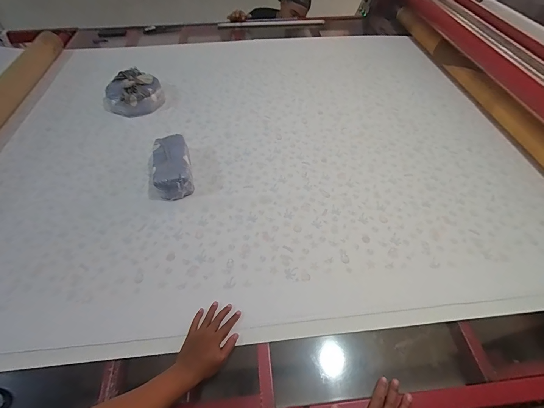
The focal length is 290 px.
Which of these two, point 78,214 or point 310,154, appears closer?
point 78,214

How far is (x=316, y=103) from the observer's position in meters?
1.303

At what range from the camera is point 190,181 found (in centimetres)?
91.7

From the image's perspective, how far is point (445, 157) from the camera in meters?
1.072

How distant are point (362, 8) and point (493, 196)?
1.892 metres

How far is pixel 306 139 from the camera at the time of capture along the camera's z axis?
113.6cm

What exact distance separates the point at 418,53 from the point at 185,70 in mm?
1291

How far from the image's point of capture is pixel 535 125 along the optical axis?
1.096 meters

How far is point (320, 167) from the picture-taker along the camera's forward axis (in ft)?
3.399

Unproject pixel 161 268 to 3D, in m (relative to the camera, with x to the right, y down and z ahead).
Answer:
(-0.297, 0.175, 0.779)

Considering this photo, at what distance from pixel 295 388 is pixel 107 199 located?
90.6 centimetres

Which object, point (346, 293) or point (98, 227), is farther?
point (98, 227)

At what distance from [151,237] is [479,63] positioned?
1620 mm

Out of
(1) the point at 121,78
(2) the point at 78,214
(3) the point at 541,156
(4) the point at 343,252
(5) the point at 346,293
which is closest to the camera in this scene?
(5) the point at 346,293

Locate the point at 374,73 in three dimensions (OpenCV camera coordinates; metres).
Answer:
(0.528, -0.673, 1.494)

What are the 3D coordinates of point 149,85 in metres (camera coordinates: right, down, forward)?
(-0.541, -0.524, 1.283)

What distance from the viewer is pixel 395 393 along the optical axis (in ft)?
1.928

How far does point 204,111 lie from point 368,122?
27.75 inches

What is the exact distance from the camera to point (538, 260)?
0.787 metres

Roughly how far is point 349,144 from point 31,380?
1.136 meters

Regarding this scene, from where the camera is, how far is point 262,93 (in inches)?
53.81

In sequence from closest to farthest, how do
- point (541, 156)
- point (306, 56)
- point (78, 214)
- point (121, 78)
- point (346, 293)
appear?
point (346, 293)
point (78, 214)
point (541, 156)
point (121, 78)
point (306, 56)

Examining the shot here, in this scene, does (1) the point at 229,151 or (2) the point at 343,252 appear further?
(1) the point at 229,151
